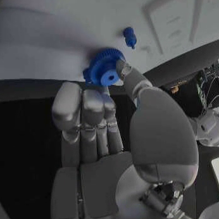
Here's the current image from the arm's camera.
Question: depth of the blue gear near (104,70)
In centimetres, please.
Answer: The depth is 11.7 centimetres.

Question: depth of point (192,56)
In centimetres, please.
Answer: The depth is 16.2 centimetres.

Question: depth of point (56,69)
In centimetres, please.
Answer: The depth is 11.6 centimetres.

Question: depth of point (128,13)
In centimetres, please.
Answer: The depth is 6.1 centimetres.

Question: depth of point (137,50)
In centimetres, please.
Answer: The depth is 12.3 centimetres.

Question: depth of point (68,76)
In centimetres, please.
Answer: The depth is 14.5 centimetres.

